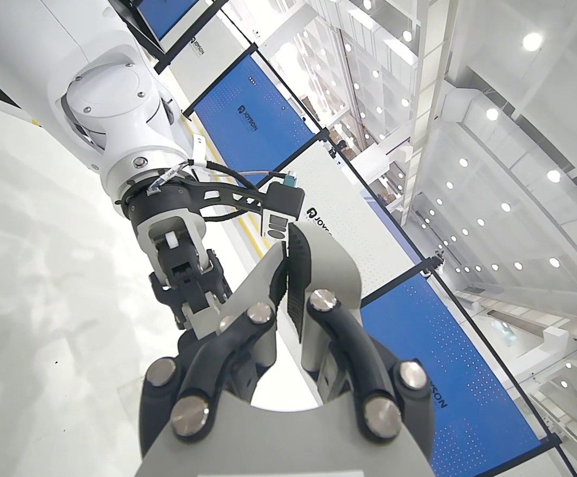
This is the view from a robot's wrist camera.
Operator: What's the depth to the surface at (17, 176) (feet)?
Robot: Roughly 1.0 ft
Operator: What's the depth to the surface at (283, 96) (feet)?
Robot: Roughly 6.8 ft
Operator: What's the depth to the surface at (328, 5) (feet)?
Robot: Roughly 13.3 ft
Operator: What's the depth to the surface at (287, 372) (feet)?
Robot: Roughly 1.8 ft
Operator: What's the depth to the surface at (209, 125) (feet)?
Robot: Roughly 7.3 ft
